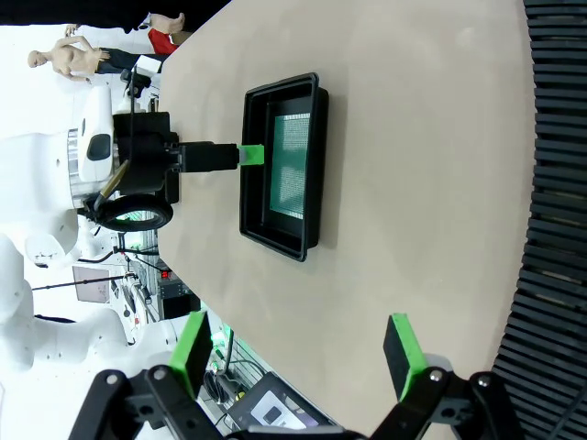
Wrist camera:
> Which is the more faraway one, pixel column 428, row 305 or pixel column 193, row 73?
pixel column 193, row 73
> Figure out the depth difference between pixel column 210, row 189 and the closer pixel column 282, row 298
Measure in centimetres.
16.1 cm
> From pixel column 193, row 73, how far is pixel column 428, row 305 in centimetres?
64.3 cm
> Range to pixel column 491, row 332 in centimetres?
20.5 cm
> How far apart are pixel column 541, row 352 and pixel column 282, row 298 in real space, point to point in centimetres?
32.0 cm
